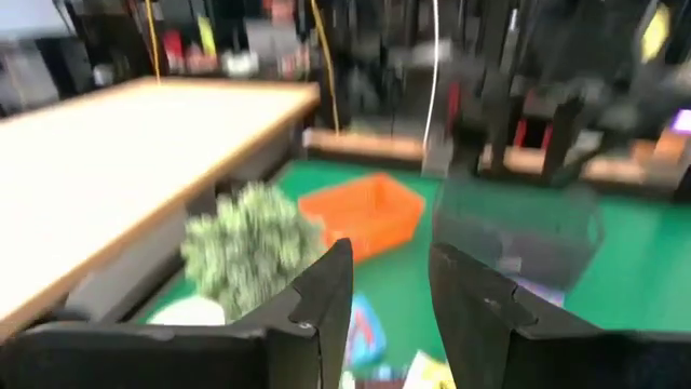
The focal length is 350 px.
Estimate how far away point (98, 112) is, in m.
1.033
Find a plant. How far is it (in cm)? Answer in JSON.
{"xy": [251, 246], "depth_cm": 32.6}
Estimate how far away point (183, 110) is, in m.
1.022
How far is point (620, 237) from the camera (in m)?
0.515
